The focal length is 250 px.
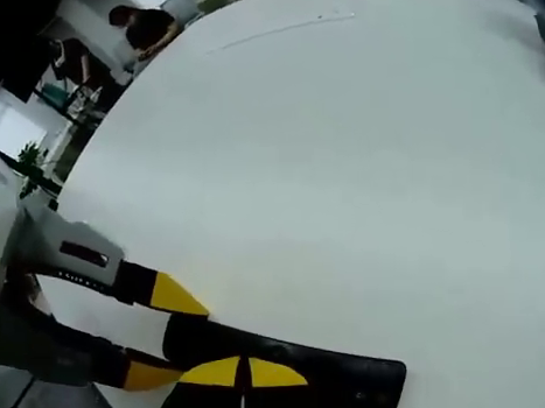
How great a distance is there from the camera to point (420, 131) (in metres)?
0.156

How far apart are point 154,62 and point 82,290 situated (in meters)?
0.785

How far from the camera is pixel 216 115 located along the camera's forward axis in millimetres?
275

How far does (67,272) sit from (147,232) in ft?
0.467

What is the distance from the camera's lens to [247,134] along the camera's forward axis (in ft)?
0.755

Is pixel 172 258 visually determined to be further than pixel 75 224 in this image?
Yes

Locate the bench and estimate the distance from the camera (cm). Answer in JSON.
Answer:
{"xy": [355, 150], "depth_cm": 17.1}

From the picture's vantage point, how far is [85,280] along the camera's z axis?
0.095m

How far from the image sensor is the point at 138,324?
0.174m

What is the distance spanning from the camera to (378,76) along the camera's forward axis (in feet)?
0.660

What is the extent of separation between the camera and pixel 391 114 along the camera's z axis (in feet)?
0.570

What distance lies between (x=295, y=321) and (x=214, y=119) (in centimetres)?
23.5

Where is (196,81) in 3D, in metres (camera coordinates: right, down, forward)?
(-0.121, -0.217, 0.373)

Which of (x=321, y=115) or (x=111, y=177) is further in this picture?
(x=111, y=177)

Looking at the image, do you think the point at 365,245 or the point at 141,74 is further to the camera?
the point at 141,74

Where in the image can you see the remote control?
(298, 365)

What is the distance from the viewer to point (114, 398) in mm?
141

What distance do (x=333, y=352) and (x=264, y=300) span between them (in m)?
0.055

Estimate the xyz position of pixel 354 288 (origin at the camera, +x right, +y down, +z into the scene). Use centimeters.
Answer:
(4.7, 4.5, 12.6)
